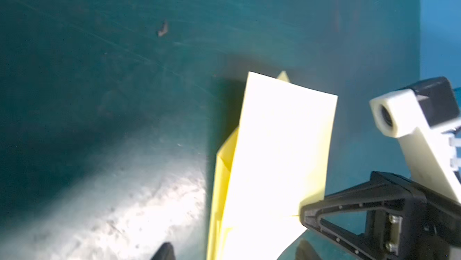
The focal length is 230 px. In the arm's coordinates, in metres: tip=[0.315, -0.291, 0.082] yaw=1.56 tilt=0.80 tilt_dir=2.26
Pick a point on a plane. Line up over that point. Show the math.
Plane: at (280, 147)
Going straight down, the gripper lands at: (164, 192)
Gap right in the image ≈ 0.083 m
Gap up in the image ≈ 0.022 m
Image right, in the arm's axes = (cos(yaw), sin(yaw)) = (cos(1.56), sin(1.56)) = (0.011, 1.000)
Image up, in the arm's axes = (-sin(yaw), cos(yaw)) = (-1.000, 0.011)
Move = gap right × image right + gap up × image up = 0.083 × (0.011, 1.000) + 0.022 × (-1.000, 0.011) = (-0.021, 0.083) m
Goal = tip + move = (0.315, -0.291) + (-0.021, 0.083) = (0.294, -0.208) m
Distance to move = √((-0.021)² + 0.083²) = 0.086 m
Already lined up (within 0.02 m)? 0.086 ≥ 0.02, so no
